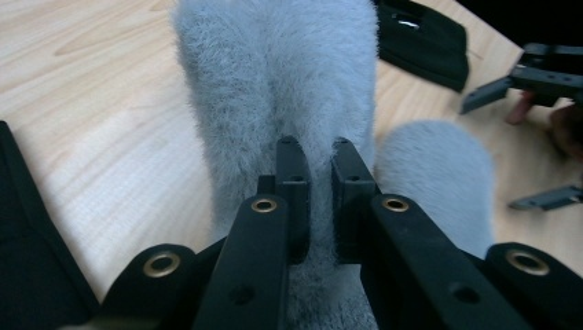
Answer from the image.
How far back is the surface at x=426, y=77 relative to the surface at x=10, y=139, as seen by the camera (centimetres)? Return JSON.
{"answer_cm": 12.8}
How far does the surface at x=527, y=205 sit from the surface at x=455, y=58 (centimetres)? Return JSON.
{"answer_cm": 15.0}
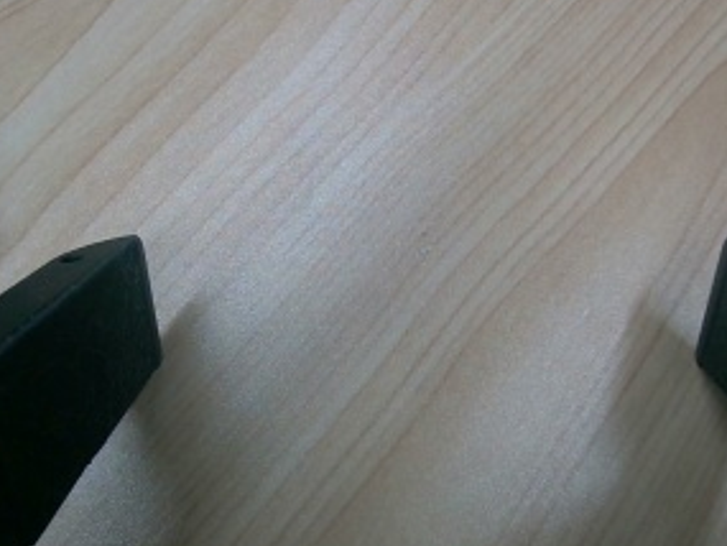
How far does the surface at x=480, y=182 sit from the surface at x=123, y=516 (centimetres)? Return JSON.
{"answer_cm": 8.4}
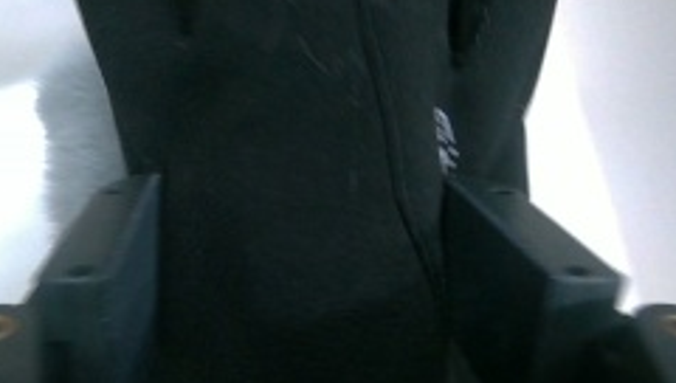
How far does the surface at x=356, y=235 sit from the surface at x=277, y=153 (centimetres)? Return JSON.
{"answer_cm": 1.8}
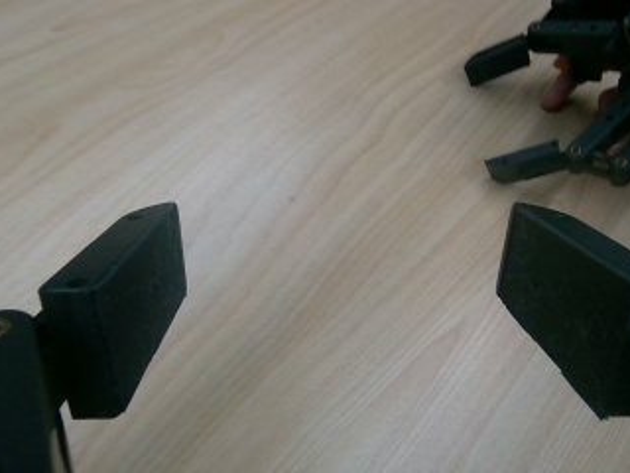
How far does the surface at x=38, y=265 sit from the surface at x=180, y=450 (centimetres)? Return JSON.
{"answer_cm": 11.0}
